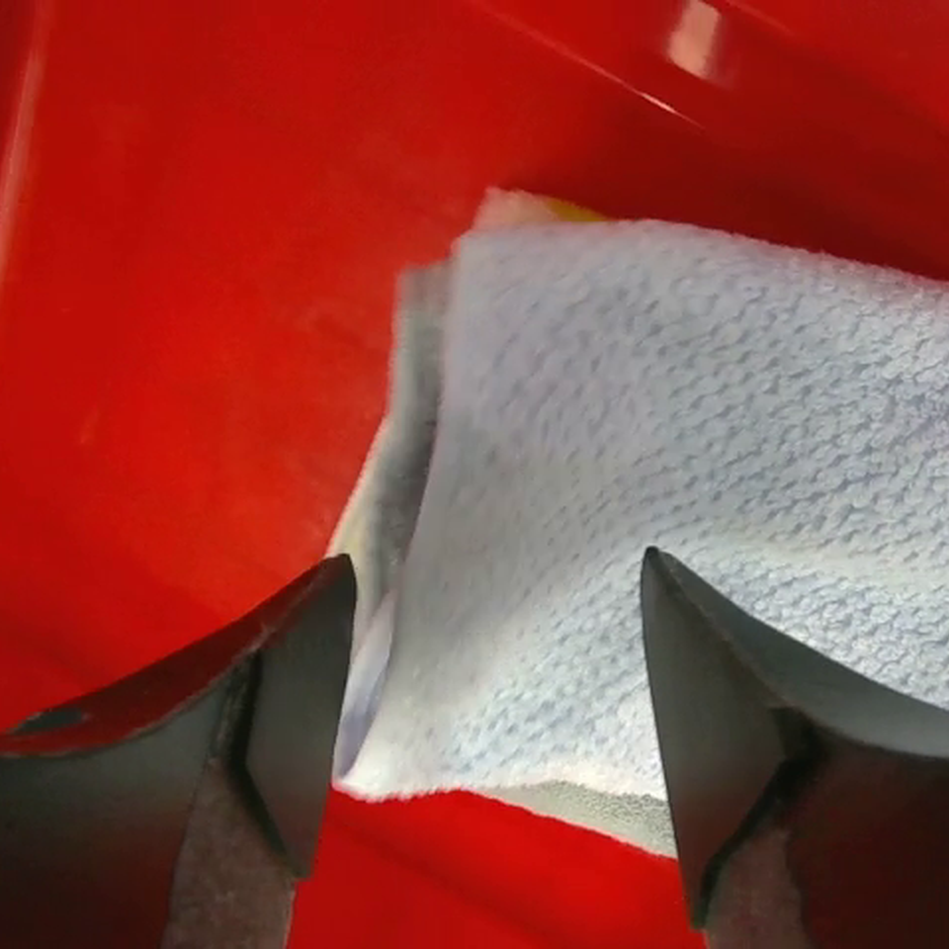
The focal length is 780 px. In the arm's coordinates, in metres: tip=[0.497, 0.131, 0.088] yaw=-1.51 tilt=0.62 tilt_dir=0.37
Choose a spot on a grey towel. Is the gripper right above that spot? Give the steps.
Grey towel: pixel (789, 475)
Where the gripper would land: (497, 569)
Gap right in the image ≈ 0.054 m
Gap up in the image ≈ 0.019 m
Image right, in the arm's axes = (cos(yaw), sin(yaw)) = (cos(-1.51), sin(-1.51)) = (0.061, -0.998)
Image up, in the arm's axes = (-sin(yaw), cos(yaw)) = (0.998, 0.061)
Move = gap right × image right + gap up × image up = 0.054 × (0.061, -0.998) + 0.019 × (0.998, 0.061) = (0.022, -0.053) m
New position = tip + move = (0.497, 0.131) + (0.022, -0.053) = (0.519, 0.078) m
Distance to move = √(0.022² + (-0.053)²) = 0.057 m
Lined up (within 0.02 m)? 0.057 ≥ 0.02, so no
